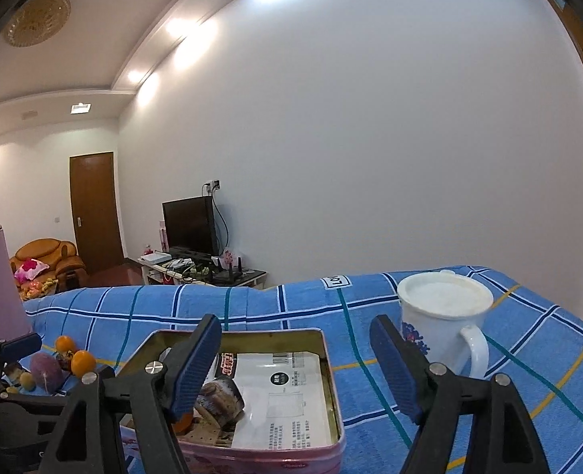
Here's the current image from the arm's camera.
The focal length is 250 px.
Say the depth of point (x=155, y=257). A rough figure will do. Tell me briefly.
Point (x=155, y=257) is at a depth of 2.1m.
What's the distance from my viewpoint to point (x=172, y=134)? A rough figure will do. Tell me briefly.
The range from the camera to point (x=172, y=134) is 2.1m.
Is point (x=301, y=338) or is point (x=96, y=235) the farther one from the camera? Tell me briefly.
Looking at point (x=301, y=338) and point (x=96, y=235), the one further back is point (x=96, y=235).
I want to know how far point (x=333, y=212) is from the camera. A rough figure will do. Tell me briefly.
Point (x=333, y=212) is at a depth of 1.3m.
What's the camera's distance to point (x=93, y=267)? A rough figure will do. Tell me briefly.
Along the camera's viewing axis, point (x=93, y=267) is 3.2m out.
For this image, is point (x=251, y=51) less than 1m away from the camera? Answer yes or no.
no
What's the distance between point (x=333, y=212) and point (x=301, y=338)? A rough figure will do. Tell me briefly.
Straight-line distance, point (x=333, y=212) to point (x=301, y=338): 1.1m.
